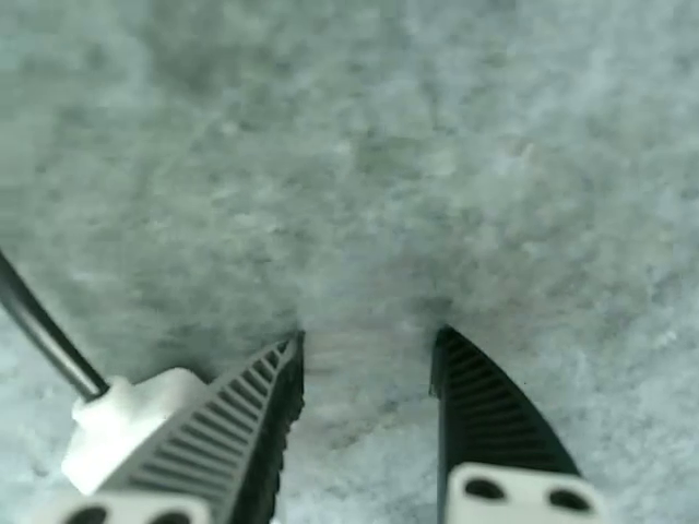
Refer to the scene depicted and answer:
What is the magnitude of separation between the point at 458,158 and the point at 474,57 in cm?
2.0

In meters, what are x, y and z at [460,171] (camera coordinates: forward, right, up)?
(0.106, 0.024, 0.020)

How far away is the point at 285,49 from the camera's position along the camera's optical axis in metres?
0.090

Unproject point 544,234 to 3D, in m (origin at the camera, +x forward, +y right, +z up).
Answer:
(0.116, 0.046, 0.007)

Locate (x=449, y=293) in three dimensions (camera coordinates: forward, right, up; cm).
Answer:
(12.2, 2.5, -0.8)

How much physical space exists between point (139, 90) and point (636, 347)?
14.0cm

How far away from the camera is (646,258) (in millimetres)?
123

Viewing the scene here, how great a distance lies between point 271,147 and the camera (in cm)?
9.9

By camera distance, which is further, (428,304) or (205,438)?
(428,304)

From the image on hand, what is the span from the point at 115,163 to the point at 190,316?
0.039 m

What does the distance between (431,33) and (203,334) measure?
3.29 inches

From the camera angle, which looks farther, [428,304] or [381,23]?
[428,304]

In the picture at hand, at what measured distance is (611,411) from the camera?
152 millimetres

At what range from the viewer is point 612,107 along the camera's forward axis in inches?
4.03

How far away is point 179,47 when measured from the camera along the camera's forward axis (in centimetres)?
8.8

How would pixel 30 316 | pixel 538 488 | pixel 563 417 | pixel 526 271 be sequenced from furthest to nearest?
1. pixel 563 417
2. pixel 526 271
3. pixel 30 316
4. pixel 538 488

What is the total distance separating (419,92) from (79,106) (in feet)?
0.209

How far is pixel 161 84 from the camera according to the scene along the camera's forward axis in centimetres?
9.0

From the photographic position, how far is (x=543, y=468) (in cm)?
8.0

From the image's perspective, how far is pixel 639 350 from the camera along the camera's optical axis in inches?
5.51

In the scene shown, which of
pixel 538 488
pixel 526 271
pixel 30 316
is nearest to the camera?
pixel 538 488

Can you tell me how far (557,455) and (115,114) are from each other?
0.099 m

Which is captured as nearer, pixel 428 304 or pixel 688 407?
pixel 428 304
